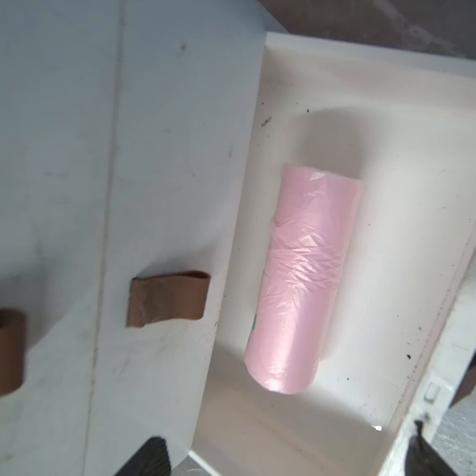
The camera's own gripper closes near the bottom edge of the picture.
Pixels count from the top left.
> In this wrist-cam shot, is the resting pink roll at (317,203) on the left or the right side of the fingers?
right
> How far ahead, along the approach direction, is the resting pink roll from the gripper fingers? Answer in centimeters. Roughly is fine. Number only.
12
